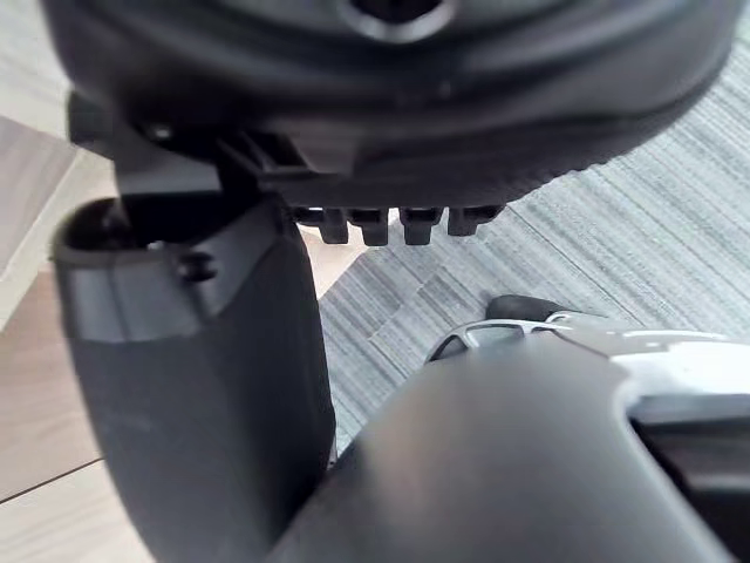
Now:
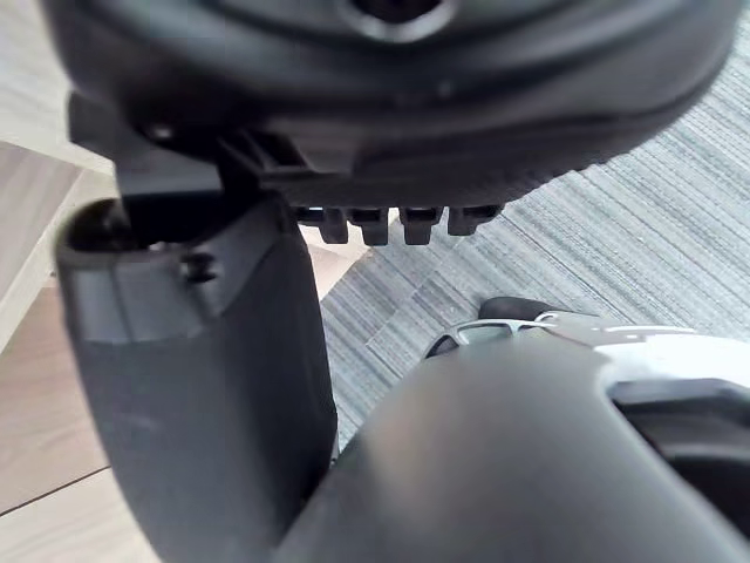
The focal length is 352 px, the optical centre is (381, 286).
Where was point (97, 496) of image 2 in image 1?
[92, 487]
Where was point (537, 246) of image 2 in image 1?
[548, 244]
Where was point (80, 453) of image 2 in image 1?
[75, 442]
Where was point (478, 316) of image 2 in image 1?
[486, 314]
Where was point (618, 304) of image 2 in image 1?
[629, 306]
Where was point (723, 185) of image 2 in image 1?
[741, 188]
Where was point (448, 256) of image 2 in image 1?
[456, 251]
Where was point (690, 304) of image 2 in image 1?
[703, 308]
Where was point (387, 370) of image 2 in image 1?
[390, 365]
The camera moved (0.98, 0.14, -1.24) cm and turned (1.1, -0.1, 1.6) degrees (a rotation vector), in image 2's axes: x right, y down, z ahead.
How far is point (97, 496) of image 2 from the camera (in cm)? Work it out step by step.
In image 1: (92, 487)
Lens distortion: small
Corrected for the turn = (92, 487) rotated by (-1.1, 0.1, -1.6) degrees = (96, 504)
Shift in y = 504 - 496 = 8 px, too small to triangulate
Depth ≈ 43.8 cm
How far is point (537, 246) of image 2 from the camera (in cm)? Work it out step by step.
In image 1: (548, 244)
Lens distortion: small
Corrected for the turn = (548, 244) rotated by (-1.1, 0.1, -1.6) degrees = (547, 246)
Shift in x = 547 - 537 = 10 px
Pixels from centre = 547 - 381 = 166 px
Depth = (focal length · move right - pixels from centre · move ahead) / shift = (352 · 0.98 - 166 · (-1.24)) / 10 = (344.96 - (-205.84)) / 10 = 550.8 / 10 = 55.1 cm
